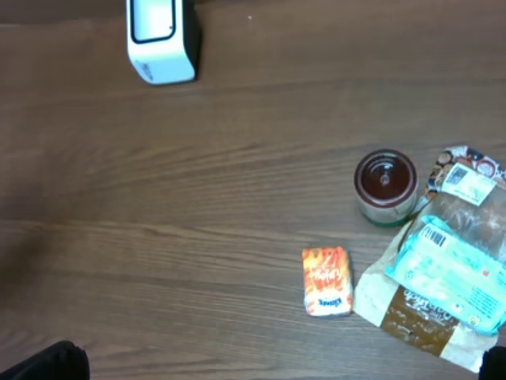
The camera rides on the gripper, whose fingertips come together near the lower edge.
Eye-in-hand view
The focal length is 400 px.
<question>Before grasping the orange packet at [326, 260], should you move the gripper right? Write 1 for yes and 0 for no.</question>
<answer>1</answer>
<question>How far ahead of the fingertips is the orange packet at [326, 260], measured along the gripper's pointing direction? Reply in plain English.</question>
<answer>The approach-axis offset between the TCP and the orange packet at [326, 260] is 12.8 inches.</answer>
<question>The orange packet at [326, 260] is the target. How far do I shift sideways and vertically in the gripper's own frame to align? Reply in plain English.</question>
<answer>The in-plane displacement from the gripper axis to the orange packet at [326, 260] amounts to 1.5 inches to the right and 6.3 inches down.</answer>
